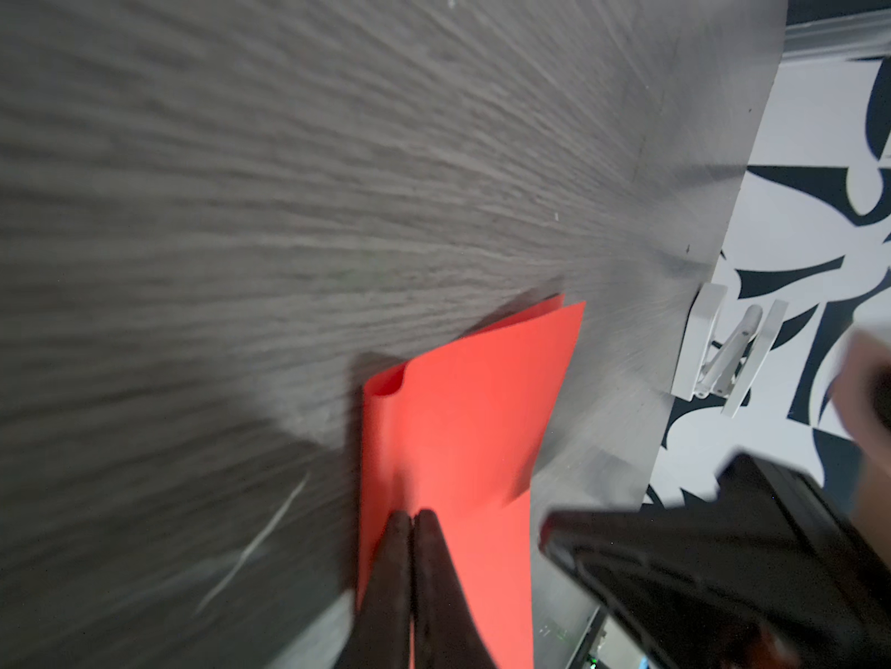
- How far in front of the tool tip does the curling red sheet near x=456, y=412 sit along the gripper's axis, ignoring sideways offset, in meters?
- about 0.019 m
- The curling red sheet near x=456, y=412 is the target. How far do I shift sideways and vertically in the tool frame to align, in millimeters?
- 15 mm right; 22 mm up
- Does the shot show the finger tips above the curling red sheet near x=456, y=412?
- no
